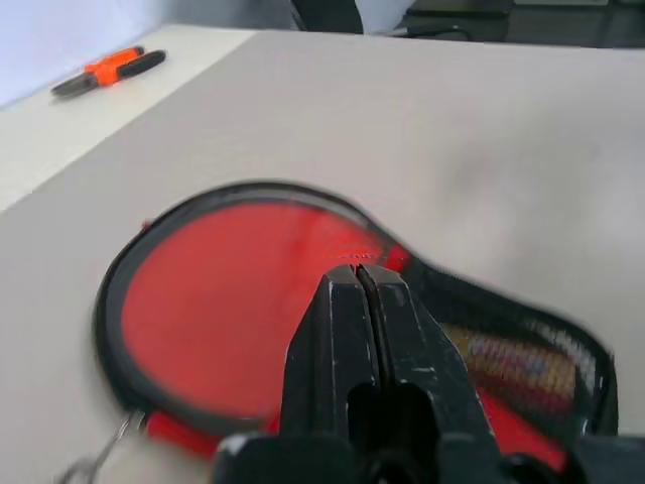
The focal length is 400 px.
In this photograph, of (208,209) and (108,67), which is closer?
(208,209)

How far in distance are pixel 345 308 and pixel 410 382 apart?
1.8 centimetres

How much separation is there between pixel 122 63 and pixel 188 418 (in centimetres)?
54.8

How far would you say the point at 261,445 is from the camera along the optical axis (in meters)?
0.054

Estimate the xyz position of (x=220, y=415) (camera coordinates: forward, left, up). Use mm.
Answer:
(172, 46, -76)

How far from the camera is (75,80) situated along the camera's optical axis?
1.759 feet

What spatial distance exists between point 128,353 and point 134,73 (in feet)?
1.593

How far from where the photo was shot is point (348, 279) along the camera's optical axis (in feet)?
0.268

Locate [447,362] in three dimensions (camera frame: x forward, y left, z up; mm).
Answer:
(63, -20, -19)

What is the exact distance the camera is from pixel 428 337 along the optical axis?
6.7 centimetres

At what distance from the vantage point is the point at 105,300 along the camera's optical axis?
22.9 centimetres

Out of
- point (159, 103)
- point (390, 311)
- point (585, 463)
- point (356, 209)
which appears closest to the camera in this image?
point (585, 463)

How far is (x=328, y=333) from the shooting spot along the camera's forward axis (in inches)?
2.63

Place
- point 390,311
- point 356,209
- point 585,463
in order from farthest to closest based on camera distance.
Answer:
point 356,209 > point 390,311 > point 585,463

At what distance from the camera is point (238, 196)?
276 mm

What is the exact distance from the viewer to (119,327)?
0.698 feet

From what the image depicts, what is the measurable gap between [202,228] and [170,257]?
2.8cm

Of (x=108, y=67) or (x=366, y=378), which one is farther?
(x=108, y=67)

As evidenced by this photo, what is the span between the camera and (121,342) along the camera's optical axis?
206 mm

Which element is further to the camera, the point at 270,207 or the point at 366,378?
the point at 270,207

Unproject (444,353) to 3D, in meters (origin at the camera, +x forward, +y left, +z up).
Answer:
(0.065, -0.020, -0.018)

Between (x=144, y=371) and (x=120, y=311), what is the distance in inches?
1.79
